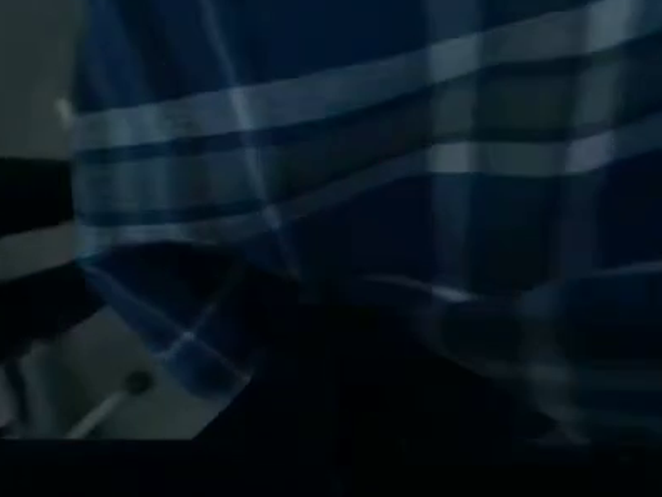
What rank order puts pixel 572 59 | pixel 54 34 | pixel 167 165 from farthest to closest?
1. pixel 54 34
2. pixel 167 165
3. pixel 572 59

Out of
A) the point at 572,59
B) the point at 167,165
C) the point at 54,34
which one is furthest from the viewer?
the point at 54,34

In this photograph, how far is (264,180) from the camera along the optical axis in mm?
111

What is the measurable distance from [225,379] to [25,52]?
157.4cm

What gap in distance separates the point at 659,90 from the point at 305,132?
0.193 ft

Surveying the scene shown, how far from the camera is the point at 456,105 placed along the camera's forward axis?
99 mm

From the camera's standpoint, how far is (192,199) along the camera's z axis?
117 millimetres

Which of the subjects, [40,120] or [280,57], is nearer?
[280,57]

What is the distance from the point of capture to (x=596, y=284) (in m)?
0.096

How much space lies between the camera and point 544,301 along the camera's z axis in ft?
0.324

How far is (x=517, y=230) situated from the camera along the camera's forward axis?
9.9 centimetres

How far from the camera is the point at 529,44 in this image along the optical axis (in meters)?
0.093

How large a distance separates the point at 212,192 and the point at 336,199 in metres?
0.028

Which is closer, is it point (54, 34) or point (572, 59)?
point (572, 59)

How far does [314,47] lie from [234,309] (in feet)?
0.184

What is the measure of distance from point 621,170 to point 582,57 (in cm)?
1.9

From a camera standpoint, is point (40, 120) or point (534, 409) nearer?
point (534, 409)

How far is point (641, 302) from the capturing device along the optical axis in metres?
0.094

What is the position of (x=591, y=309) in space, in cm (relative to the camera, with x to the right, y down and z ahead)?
(4.4, 1.0, 9.7)

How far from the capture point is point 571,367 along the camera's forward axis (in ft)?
0.325

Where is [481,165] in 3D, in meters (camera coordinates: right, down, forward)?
(0.026, -0.015, 0.099)

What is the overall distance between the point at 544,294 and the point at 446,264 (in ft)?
0.057

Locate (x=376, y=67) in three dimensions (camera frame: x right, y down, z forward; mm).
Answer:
(8, -33, 101)
